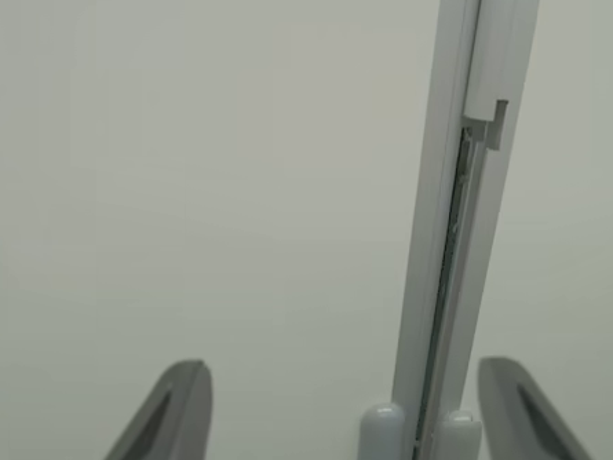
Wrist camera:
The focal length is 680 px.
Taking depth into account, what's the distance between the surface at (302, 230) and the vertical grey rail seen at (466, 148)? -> That's roughly 0.141m.
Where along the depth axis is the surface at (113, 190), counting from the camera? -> The camera is 0.494m from the surface at (113, 190).
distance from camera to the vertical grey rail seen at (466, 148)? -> Looks like 0.529m.
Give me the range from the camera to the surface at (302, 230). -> About 0.524m from the camera.
